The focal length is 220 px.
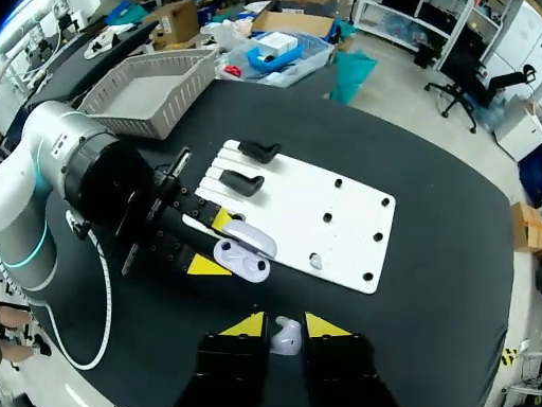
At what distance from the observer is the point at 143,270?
29.6 cm

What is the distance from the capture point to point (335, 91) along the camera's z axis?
1237mm

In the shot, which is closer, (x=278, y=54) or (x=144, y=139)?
(x=144, y=139)

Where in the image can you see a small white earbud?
[284,336]

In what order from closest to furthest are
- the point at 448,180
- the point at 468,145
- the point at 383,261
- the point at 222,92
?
the point at 383,261 < the point at 448,180 < the point at 222,92 < the point at 468,145

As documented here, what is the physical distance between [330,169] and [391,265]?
0.593 ft

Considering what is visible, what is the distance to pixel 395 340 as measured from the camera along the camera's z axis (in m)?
0.240

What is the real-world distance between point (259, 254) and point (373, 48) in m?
2.865

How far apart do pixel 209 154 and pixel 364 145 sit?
27.8 centimetres

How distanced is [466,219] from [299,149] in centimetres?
35.6

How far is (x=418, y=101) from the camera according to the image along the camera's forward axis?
157.5 centimetres

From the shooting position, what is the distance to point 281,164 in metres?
0.349

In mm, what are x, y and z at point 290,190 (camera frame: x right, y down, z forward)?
(29, -20, 331)

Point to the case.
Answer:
[241,257]

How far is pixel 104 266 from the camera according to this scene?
27.9cm

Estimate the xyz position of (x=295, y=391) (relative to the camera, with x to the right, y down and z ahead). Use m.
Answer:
(0.029, 0.251, 0.221)

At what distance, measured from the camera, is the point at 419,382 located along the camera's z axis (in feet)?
0.670

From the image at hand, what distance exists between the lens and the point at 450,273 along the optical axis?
27.4 centimetres

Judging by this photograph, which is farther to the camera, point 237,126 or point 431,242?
point 237,126
